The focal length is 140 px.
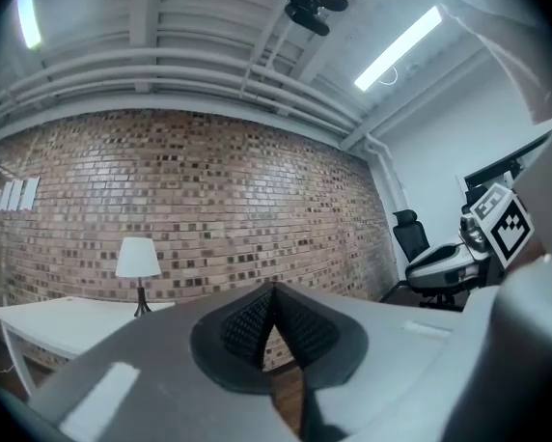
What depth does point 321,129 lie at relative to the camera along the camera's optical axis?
6.631 ft

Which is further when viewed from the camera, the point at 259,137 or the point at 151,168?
the point at 259,137

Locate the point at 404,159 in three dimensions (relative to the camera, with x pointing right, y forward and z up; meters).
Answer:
(2.085, 1.785, 0.941)

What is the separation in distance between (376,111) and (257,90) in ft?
5.549

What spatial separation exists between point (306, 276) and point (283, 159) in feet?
3.771

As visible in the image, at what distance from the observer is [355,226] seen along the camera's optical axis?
1.713 metres

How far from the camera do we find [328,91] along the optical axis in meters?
1.582

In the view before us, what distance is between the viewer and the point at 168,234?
816 mm

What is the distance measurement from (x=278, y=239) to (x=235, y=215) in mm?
387

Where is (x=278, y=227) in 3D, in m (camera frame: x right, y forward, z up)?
(0.020, 1.201, -0.052)

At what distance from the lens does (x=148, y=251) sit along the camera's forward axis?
0.540 metres

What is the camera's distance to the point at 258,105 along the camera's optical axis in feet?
4.997

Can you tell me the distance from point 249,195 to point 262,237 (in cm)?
35.7

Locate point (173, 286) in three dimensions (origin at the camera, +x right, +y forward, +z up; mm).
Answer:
(-628, 758, -415)

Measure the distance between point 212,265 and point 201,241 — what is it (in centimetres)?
17.7

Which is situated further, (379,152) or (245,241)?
(379,152)

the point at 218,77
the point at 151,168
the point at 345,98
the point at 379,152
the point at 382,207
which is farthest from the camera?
the point at 382,207

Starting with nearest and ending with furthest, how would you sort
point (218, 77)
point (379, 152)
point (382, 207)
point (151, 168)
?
1. point (151, 168)
2. point (218, 77)
3. point (379, 152)
4. point (382, 207)

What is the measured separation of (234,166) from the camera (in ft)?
3.783

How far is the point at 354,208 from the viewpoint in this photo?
1797 mm

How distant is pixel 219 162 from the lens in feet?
3.610

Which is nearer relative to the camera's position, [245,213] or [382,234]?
[245,213]

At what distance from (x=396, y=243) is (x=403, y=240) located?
4.083ft
